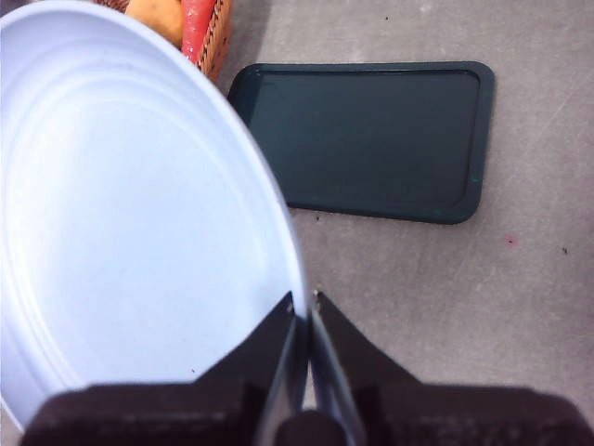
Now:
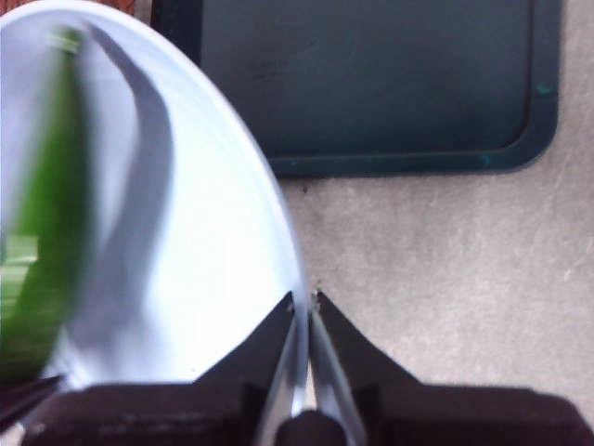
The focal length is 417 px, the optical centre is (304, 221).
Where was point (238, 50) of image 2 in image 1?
[287, 126]
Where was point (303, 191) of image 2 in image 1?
[316, 219]
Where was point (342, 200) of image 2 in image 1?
[342, 227]
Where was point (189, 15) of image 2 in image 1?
[257, 100]
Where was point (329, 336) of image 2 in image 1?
on the gripper
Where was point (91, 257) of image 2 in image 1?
hidden
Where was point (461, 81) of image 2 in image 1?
[428, 168]
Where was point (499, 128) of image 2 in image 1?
[447, 198]
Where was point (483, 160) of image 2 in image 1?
[435, 213]
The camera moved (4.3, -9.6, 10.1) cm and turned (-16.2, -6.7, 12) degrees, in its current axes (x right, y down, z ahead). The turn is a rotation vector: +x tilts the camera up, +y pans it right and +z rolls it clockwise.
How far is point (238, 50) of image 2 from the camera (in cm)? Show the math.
Match in image 1: (287, 126)
Lens distortion: small
Without the rotation = (287, 126) rotated by (16.2, 6.7, -12) degrees = (302, -8)
Shift in x = 302 − 238 = 64 px
Pixels from centre = 302 − 304 = -2 px
Depth = (focal length × move right − pixels from centre × move ahead) ÷ shift = (417 × 4.3 − (-2) × 10.1) ÷ 64 = (1793.1 − (-20.2)) ÷ 64 = 1813.3 ÷ 64 = 28.3 cm
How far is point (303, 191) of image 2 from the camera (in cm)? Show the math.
Match in image 1: (316, 219)
Lens distortion: small
Without the rotation = (316, 219) rotated by (16.2, 6.7, -12) degrees = (353, 90)
Shift in y = 90 − 191 = -101 px
Pixels from centre = 90 − 221 = -131 px
Depth = (focal length × move down − pixels from centre × move ahead) ÷ shift = (417 × (-9.6) − (-131) × 10.1) ÷ (-101) = (-4003.2 − (-1323.1)) ÷ (-101) = -2680.1 ÷ (-101) = 26.5 cm
